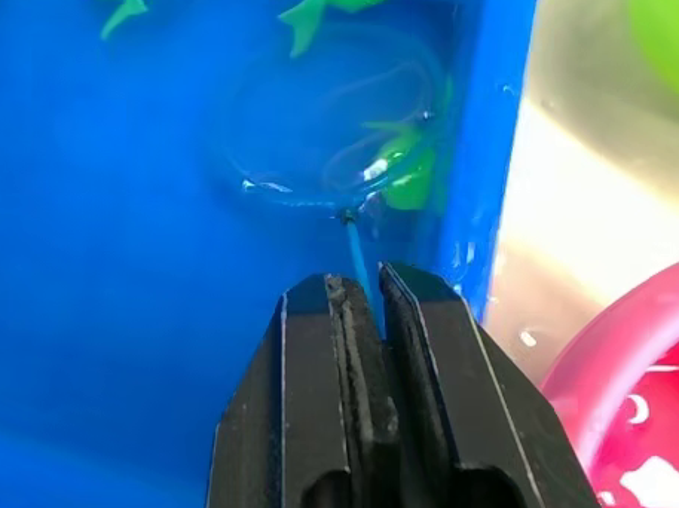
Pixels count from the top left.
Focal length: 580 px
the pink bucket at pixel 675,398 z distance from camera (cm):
15.6
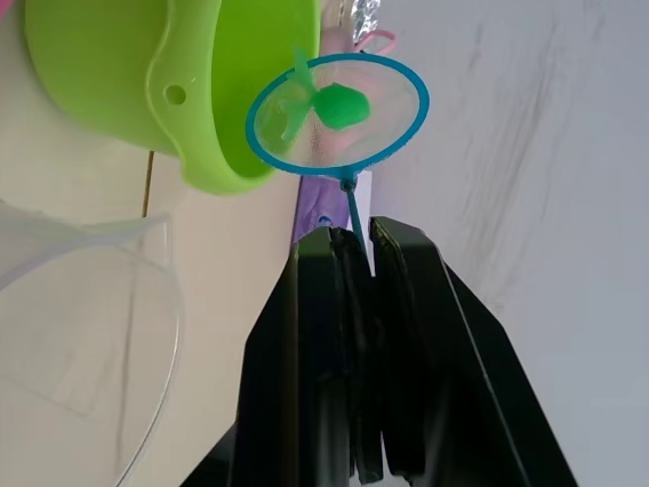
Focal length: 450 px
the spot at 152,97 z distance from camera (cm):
14.0
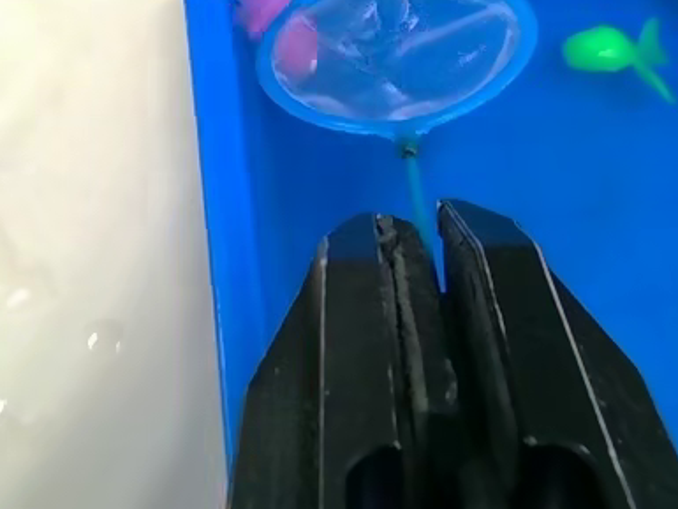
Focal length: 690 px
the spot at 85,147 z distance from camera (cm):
24.9
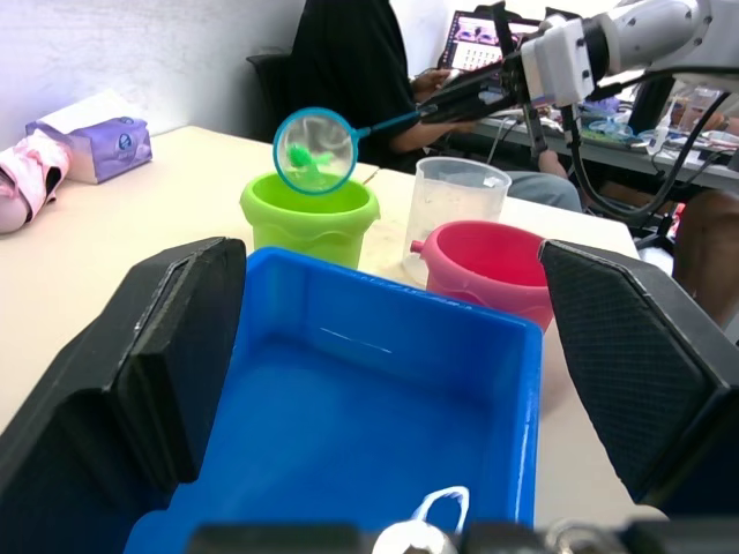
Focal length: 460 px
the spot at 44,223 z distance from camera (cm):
50.6
